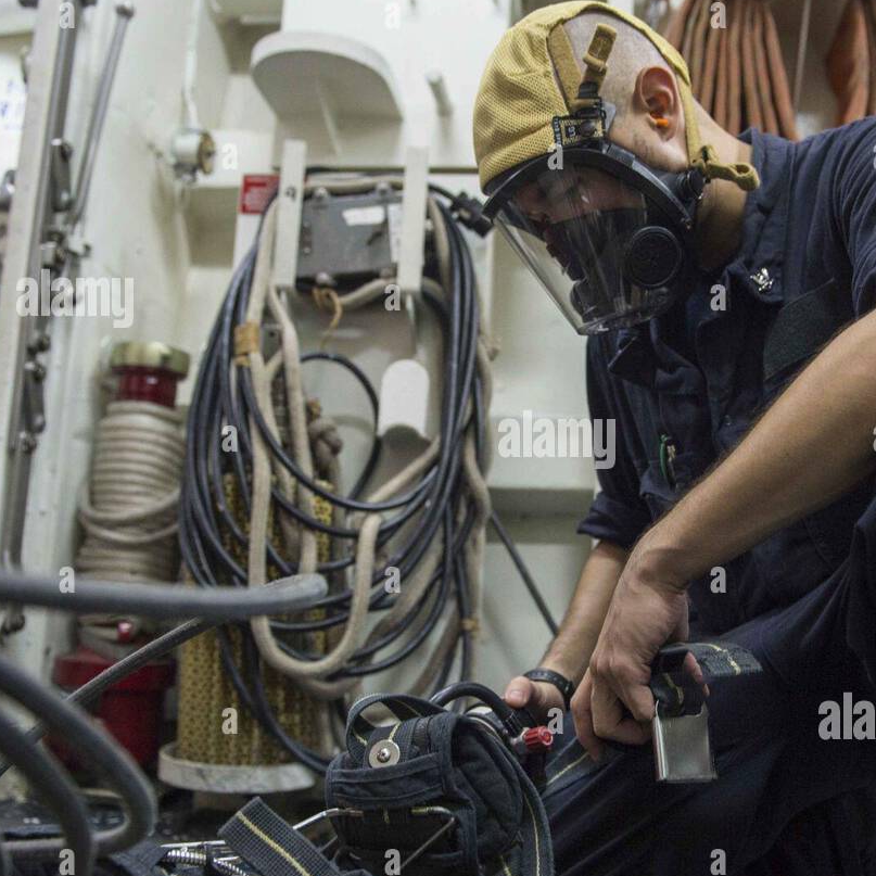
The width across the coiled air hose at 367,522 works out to 0.40 m.
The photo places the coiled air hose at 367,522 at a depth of 1.31 m.
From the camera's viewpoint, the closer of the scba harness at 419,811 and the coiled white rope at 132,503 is the scba harness.
